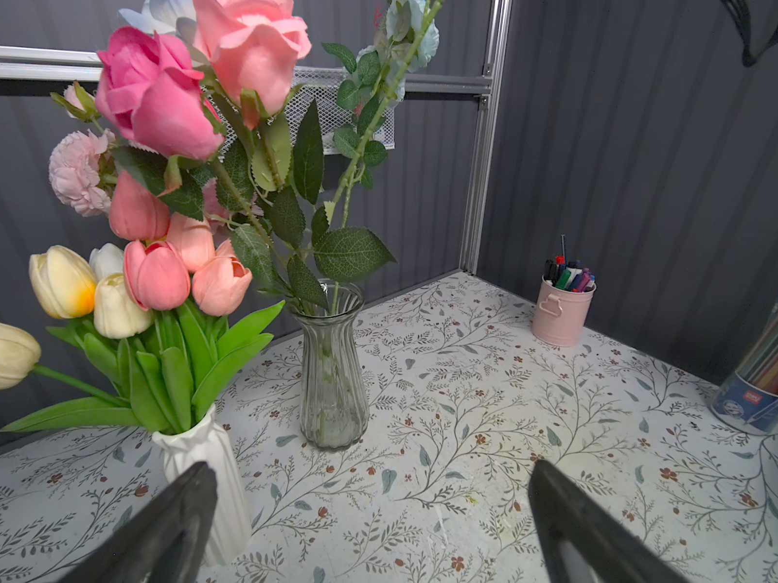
After a horizontal mirror of the image, is the white vase seen at column 202, row 444 found to the right or left of the green stem seen at column 40, row 369? -> left
If you traced a finger across the picture starting from its left side, would it hit the green stem seen at column 40, row 369 after the white vase seen at column 202, row 444? -> no
If the gripper moved sideways into the small pink bloom seen at column 153, row 268, which side of the gripper, right or left, would trail behind the contact, as the camera sees it? -> right
If the two vertical halves of the frame changed places, would the small pink bloom seen at column 153, row 268 be found to the right of the centre line? -> yes
